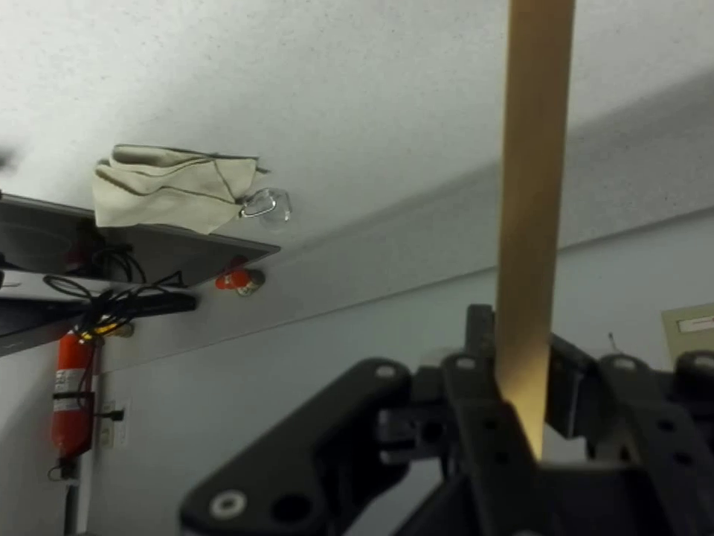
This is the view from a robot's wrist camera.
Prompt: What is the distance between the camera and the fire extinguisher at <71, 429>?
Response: Close to 49.9 inches.

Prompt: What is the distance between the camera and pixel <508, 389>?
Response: Close to 5.0 inches.

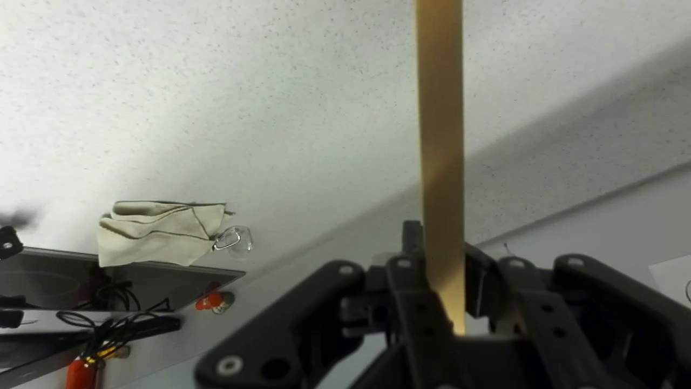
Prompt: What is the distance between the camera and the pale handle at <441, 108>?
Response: Close to 4.4 inches.

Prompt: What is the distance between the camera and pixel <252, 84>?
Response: Close to 13.4 inches.

